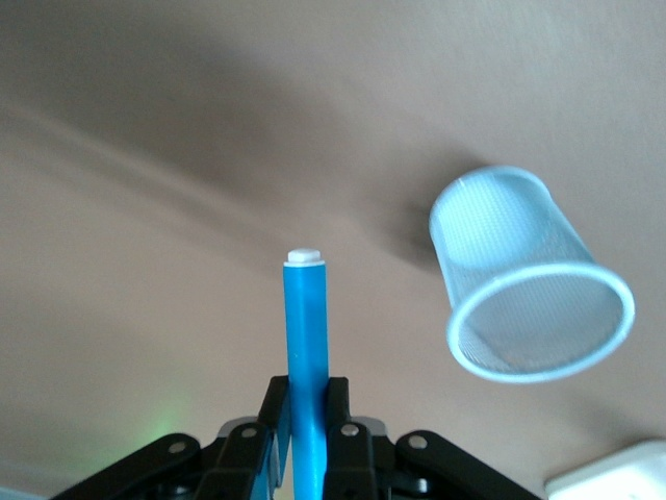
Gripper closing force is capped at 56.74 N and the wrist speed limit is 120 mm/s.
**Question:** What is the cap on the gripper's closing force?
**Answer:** 56.74 N

**Question:** Range to the blue cup near [526, 276]? Reply in plain English.
**Answer:** 7.1 inches, roughly.

**Question:** Depth check: which is nearer the camera, the point at [409, 295] or the point at [307, 45]? Reply in plain English.
**Answer:** The point at [307, 45], it seems.

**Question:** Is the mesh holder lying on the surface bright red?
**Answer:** No, the mesh holder is light blue.

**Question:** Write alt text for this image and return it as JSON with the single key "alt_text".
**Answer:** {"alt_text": "Black robot gripper holding a blue stick with a white end near a light blue mesh cup on a plain surface"}

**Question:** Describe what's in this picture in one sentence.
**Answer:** A black gripper holds a blue marker-like stick with a white tip above a pale surface, with a light blue mesh cup off to the right and part of a white object in the corner.

**Question:** Compare the depth of the blue marker near [308, 366] and the point at [342, 484]; which is closer to the camera? Reply in plain English.
**Answer:** Closer: the point at [342, 484]

